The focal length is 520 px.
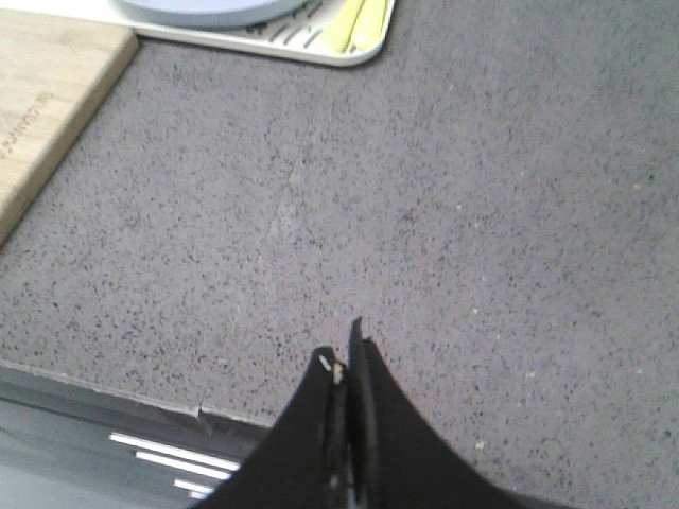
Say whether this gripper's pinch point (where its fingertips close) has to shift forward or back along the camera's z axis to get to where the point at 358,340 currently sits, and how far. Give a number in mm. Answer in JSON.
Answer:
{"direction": "forward", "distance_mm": 136}

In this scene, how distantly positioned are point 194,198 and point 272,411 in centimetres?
15.0

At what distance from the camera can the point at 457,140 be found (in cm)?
37.1

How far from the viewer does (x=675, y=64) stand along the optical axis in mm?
418

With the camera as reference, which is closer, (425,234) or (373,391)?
(373,391)

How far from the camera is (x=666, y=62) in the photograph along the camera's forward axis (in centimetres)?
42.0

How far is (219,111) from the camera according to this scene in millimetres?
386

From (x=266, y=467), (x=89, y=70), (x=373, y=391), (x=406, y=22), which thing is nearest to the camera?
(x=266, y=467)

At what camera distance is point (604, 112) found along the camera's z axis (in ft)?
1.271

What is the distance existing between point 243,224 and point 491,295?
0.157m

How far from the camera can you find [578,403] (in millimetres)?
268

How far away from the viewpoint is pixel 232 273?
1.019 ft

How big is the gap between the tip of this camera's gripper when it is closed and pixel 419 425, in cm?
3.8

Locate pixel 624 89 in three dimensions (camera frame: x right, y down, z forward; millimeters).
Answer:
(219, -116, 402)

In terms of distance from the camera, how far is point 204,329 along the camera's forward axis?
0.955 ft

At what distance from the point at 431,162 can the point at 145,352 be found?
0.217 metres

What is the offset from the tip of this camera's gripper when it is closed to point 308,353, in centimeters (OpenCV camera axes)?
(-1.8, 2.8, 16.6)

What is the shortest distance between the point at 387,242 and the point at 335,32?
202 millimetres

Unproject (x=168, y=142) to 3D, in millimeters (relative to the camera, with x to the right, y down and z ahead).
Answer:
(-118, -70, 369)

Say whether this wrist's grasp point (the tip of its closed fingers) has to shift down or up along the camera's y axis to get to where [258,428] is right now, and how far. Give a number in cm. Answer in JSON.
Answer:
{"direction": "down", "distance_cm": 6.2}

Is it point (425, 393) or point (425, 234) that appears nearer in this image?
point (425, 393)

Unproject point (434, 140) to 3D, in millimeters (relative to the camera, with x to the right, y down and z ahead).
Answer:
(70, -72, 371)

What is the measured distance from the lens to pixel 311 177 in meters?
0.351

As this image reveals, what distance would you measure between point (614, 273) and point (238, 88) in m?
0.289

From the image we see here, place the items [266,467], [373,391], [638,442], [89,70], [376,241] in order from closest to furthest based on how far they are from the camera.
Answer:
[266,467]
[373,391]
[638,442]
[376,241]
[89,70]

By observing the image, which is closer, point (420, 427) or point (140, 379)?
point (420, 427)

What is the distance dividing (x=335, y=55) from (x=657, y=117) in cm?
24.1
